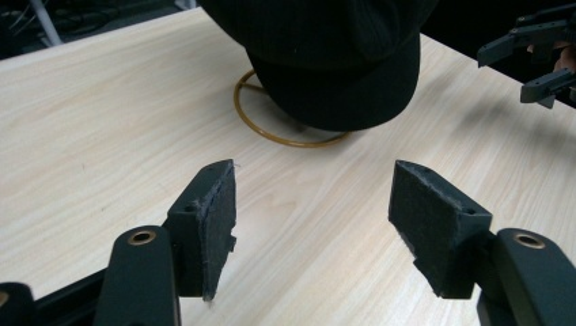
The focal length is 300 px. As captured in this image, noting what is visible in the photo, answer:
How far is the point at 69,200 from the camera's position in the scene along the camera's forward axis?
249mm

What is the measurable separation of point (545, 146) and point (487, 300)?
1.462 ft

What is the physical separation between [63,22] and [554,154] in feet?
6.778

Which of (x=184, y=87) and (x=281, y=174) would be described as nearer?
(x=281, y=174)

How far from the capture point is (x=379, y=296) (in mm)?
238

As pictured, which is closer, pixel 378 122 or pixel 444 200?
pixel 444 200

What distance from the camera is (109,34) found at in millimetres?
408

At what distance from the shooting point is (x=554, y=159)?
37.7cm

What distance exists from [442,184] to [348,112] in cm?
19.9

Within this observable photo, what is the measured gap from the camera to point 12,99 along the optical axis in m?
0.309

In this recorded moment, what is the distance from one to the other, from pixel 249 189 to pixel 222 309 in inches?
4.22

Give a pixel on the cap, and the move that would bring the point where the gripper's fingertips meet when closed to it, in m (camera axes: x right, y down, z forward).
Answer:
[333,55], offset (0.021, -0.081, 0.086)

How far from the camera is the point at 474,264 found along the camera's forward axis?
72mm

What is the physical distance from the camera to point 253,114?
35.1cm

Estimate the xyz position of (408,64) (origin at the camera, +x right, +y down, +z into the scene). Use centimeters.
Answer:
(10.9, -9.0, 26.6)

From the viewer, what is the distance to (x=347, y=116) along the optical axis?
276mm

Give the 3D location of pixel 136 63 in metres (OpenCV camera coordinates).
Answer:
(-0.195, -0.129, 0.378)

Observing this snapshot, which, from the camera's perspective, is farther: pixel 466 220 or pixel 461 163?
pixel 461 163
